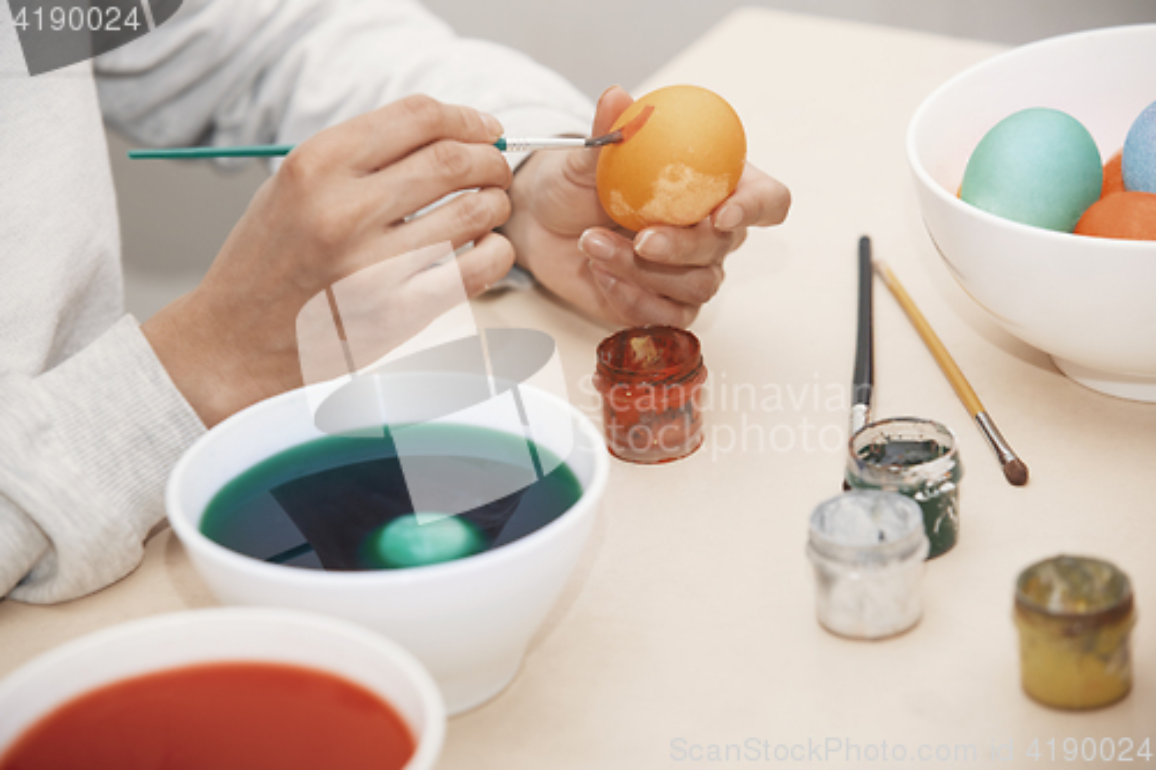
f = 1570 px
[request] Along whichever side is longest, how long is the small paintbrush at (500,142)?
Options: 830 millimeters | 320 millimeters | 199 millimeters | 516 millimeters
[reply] 199 millimeters
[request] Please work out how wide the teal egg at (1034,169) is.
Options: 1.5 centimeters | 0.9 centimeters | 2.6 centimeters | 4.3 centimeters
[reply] 4.3 centimeters
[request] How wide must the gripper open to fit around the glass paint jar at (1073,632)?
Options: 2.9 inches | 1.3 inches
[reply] 1.3 inches
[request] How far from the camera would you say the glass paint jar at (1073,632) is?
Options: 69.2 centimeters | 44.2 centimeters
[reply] 44.2 centimeters
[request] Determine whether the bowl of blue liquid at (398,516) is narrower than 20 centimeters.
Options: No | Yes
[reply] Yes
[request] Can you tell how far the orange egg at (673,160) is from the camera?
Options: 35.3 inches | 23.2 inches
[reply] 23.2 inches
